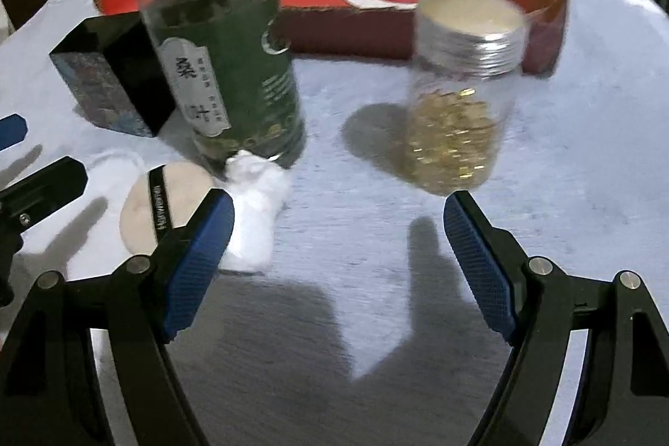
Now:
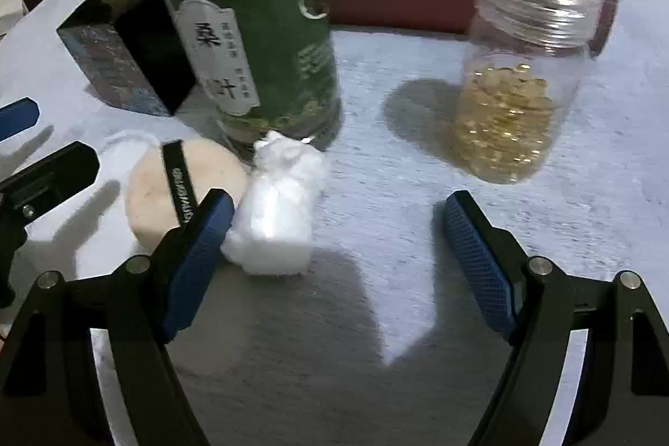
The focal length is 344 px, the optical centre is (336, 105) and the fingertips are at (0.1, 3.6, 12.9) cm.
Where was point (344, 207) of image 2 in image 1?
[303, 216]
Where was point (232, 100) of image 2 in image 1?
[206, 123]
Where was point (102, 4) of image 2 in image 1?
[90, 32]
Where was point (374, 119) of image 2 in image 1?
[333, 139]
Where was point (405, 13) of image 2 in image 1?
[365, 43]
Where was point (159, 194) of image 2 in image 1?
[143, 206]
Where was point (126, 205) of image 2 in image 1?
[114, 217]
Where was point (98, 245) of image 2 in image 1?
[89, 254]
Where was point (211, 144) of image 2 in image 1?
[188, 161]
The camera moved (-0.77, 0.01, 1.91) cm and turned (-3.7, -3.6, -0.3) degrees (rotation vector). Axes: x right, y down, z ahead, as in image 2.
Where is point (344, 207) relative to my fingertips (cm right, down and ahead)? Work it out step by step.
In image 1: (303, 216)
Lens distortion: too large to triangulate
Depth by eye: about 12.4 cm
Right of the camera = (x - centre x) * depth / focal length = (344 - 336) * 12.4 / 344 = 0.3 cm
Down from the camera = (y - centre y) * depth / focal length = (207 - 105) * 12.4 / 344 = 3.7 cm
Offset = (right, down, depth) - fingertips = (0.3, 3.7, 12.4) - (0.1, 3.6, 12.9) = (0.2, 0.1, -0.5) cm
Between the fingers? yes
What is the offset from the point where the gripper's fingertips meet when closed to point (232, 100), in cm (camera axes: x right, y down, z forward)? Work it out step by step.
In image 1: (206, 123)
Lens distortion: small
Corrected for the turn = (206, 123) rotated by (3.7, 3.6, 0.3) degrees = (230, 100)
Shift in x = 230 - 232 = -2 px, too small to triangulate
Depth by eye: about 11.5 cm
Right of the camera = (x - centre x) * depth / focal length = (232 - 336) * 11.5 / 344 = -3.5 cm
Down from the camera = (y - centre y) * depth / focal length = (100 - 105) * 11.5 / 344 = -0.2 cm
Offset = (right, down, depth) - fingertips = (-3.5, -0.2, 11.5) - (0.1, 3.6, 12.9) = (-3.6, -3.8, -1.4) cm
Between the fingers? no
